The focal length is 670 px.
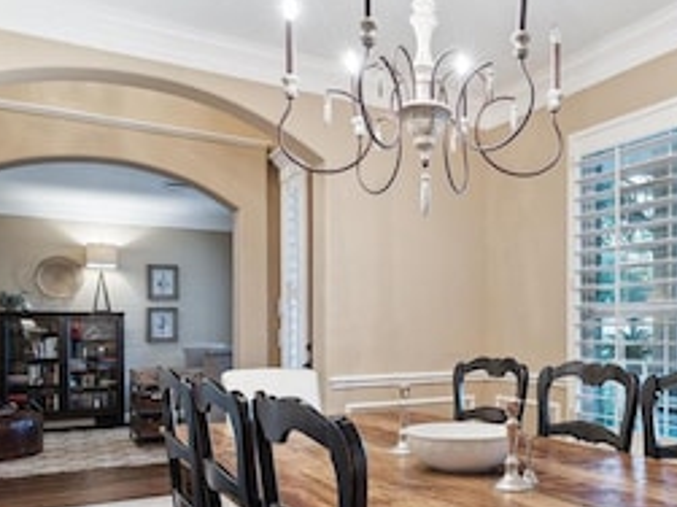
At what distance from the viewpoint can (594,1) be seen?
125 inches

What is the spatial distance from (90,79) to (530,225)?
249 cm

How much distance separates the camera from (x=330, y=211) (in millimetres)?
4172

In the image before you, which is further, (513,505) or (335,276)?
(335,276)

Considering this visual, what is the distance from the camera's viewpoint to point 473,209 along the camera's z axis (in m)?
4.51

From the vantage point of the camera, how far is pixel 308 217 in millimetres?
4505

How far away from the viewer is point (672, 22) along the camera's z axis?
3.16m

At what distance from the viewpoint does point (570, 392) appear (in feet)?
12.0

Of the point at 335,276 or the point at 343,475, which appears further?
the point at 335,276

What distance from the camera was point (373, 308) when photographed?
4.20m

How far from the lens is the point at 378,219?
4.27m

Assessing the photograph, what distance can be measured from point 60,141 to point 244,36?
8.96 feet

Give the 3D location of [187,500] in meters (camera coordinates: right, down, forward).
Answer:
(-0.46, 0.80, 2.22)

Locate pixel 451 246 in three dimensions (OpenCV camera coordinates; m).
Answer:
(0.78, -0.03, 4.42)

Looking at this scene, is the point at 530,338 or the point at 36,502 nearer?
the point at 530,338

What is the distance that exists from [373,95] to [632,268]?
1982 mm

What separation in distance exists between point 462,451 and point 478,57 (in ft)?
9.02

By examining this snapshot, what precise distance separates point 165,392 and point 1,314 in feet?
25.1

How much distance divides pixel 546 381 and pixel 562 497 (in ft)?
3.25

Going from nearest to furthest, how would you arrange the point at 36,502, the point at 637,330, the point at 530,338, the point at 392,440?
the point at 392,440, the point at 637,330, the point at 530,338, the point at 36,502

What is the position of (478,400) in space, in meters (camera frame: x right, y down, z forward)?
(0.96, 0.99, 4.34)

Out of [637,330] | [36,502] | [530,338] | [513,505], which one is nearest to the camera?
[513,505]

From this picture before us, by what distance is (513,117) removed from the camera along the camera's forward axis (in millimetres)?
4358
